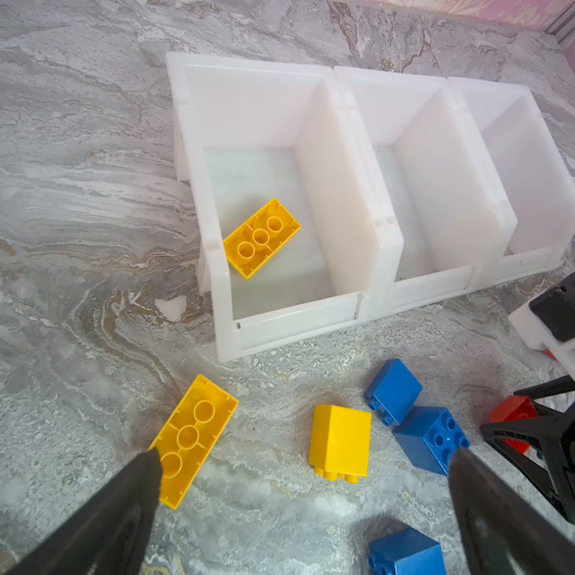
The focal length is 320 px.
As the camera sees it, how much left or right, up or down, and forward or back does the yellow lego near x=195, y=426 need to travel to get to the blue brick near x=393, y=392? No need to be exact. Right: 14 cm / up: 0 cm / forward: 6 cm.
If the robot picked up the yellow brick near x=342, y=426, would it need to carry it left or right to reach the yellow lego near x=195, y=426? Left.
